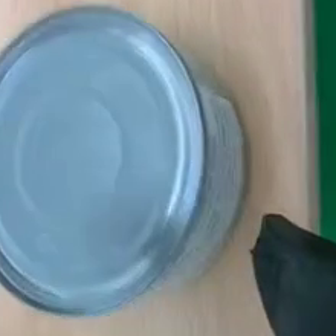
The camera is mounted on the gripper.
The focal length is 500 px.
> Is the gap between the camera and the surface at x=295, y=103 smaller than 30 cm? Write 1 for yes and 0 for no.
1
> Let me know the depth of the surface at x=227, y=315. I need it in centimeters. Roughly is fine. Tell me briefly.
The surface at x=227, y=315 sits 15 cm from the camera.
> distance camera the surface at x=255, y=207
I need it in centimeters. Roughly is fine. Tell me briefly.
In camera coordinates, the surface at x=255, y=207 has a depth of 15 cm.
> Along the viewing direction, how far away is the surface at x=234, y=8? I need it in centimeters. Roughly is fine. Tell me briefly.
The surface at x=234, y=8 appears at a camera distance of 16 cm.
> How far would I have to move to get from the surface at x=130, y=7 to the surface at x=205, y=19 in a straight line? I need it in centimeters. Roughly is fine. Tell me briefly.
As the crow flies, the surface at x=130, y=7 to the surface at x=205, y=19 is 3 cm.
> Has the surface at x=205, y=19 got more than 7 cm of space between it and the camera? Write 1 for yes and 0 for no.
1
